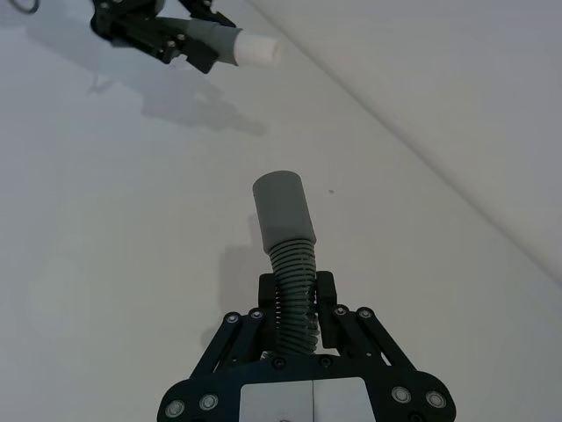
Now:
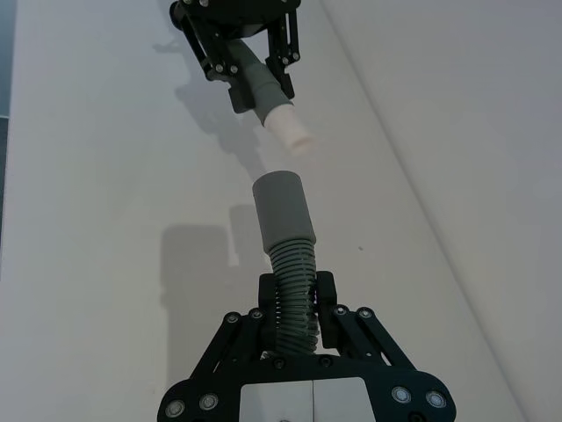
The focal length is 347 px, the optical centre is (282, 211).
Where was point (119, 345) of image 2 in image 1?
[88, 380]
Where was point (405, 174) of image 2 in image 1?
[358, 103]
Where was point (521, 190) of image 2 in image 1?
[475, 63]
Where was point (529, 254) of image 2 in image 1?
[512, 125]
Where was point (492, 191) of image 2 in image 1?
[448, 79]
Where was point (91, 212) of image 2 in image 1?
[23, 261]
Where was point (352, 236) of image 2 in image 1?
[318, 183]
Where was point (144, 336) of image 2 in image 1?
[113, 361]
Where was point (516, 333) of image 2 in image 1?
[533, 212]
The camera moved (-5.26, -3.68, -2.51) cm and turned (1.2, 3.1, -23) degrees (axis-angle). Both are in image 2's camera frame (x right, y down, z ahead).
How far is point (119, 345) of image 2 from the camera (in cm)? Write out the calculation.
Same point in image 1: (88, 380)
Lens distortion: small
Without the rotation = (88, 380) rotated by (-1.2, -3.1, 23) degrees = (6, 298)
Disparity in x = 6 − 119 = -113 px
Pixels from centre = 6 − 282 = -276 px
Depth = (focal length × move right − pixels from centre × move ahead) ÷ disparity = (347 × (-5.26) − (-276) × (-2.51)) ÷ (-113) = (-1825.22 − 692.76) ÷ (-113) = -2517.98 ÷ (-113) = 22.3 cm
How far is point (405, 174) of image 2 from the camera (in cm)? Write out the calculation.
Same point in image 1: (358, 103)
Lens distortion: small
Without the rotation = (358, 103) rotated by (-1.2, -3.1, 23) degrees = (373, 146)
Disparity in x = 373 − 405 = -32 px
Pixels from centre = 373 − 282 = 91 px
Depth = (focal length × move right − pixels from centre × move ahead) ÷ disparity = (347 × (-5.26) − 91 × (-2.51)) ÷ (-32) = (-1825.22 − (-228.41)) ÷ (-32) = -1596.81 ÷ (-32) = 49.9 cm
